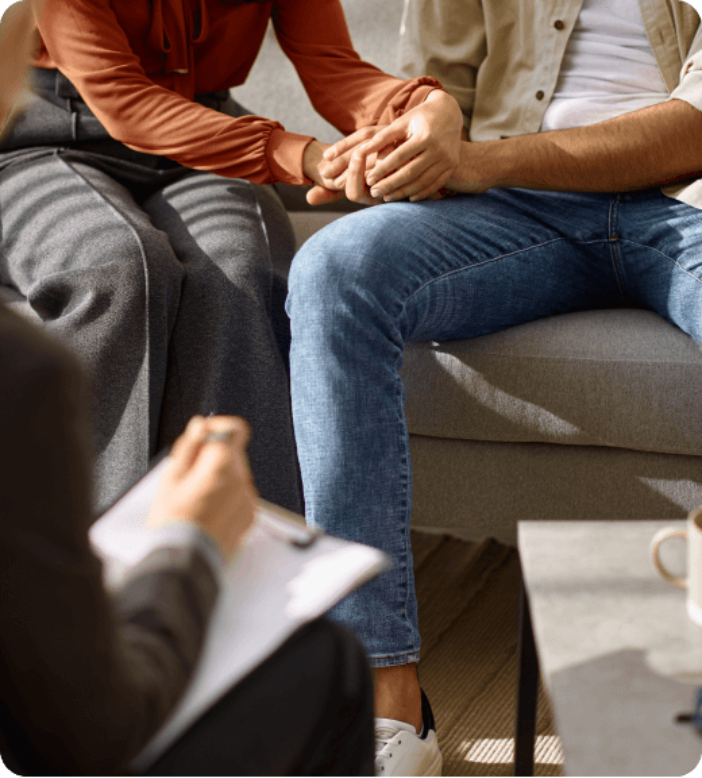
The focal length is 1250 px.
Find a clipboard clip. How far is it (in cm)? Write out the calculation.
Position in the image: (288, 527)
Edge pixels: (262, 513), (315, 542)
Size in the image = sqrt((315 - 262)**2 + (542 - 513)**2) = 60 px
Physical size ~ 5.6 cm
Depth = focal length * physical size / size in the image = 1250 * 5.6 / 60 = 116.7 cm
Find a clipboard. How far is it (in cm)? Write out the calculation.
Position in the image: (247, 594)
Edge pixels: (110, 586), (388, 557)
Size in the image = sqrt((388 - 110)**2 + (586 - 557)**2) = 280 px
Physical size ~ 24.9 cm
Depth = focal length * physical size / size in the image = 1250 * 24.9 / 280 = 111.2 cm
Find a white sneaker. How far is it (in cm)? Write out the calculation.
Position in the image: (408, 746)
Edge pixels: (375, 765), (435, 730)
Size in the image = sqrt((435 - 375)**2 + (765 - 730)**2) = 69 px
Physical size ~ 8.5 cm
Depth = focal length * physical size / size in the image = 1250 * 8.5 / 69 = 154.0 cm
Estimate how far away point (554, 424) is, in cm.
186.8
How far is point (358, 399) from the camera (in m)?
1.623
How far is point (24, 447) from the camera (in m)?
0.960
